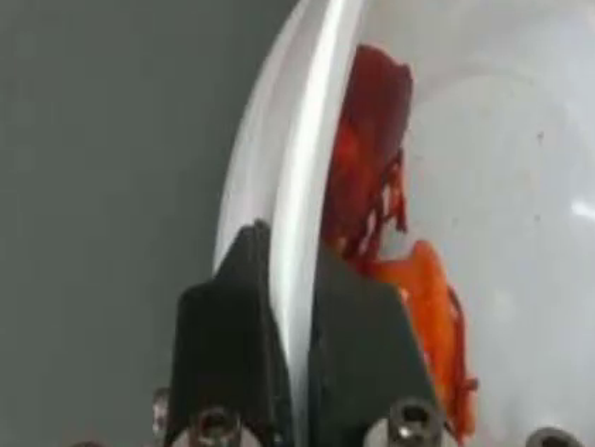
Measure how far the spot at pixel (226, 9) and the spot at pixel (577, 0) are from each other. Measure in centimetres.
10.5

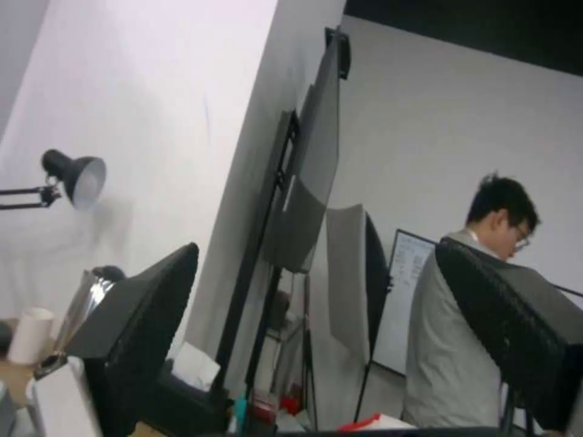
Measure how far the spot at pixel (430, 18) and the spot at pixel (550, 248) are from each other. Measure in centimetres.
238.4

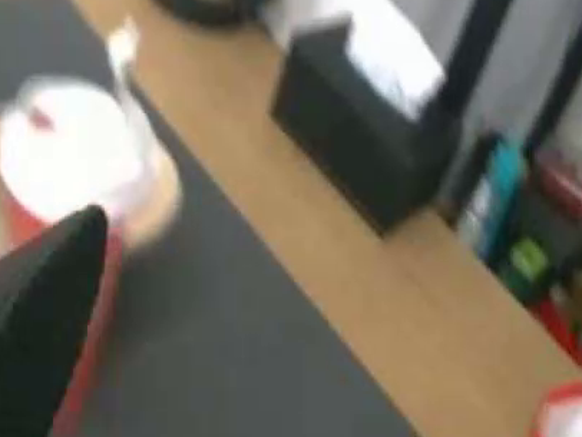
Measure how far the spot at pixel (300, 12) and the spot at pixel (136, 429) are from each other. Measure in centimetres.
57.6

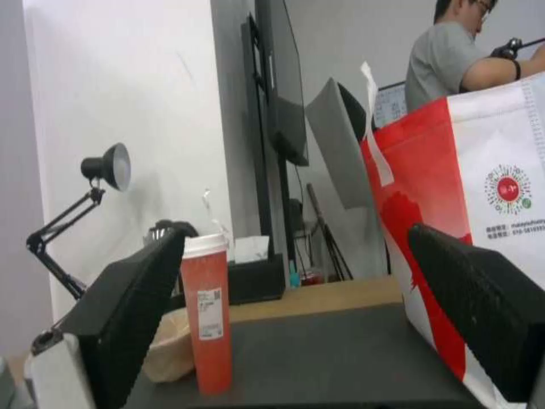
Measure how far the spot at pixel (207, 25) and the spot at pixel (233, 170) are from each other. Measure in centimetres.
41.2

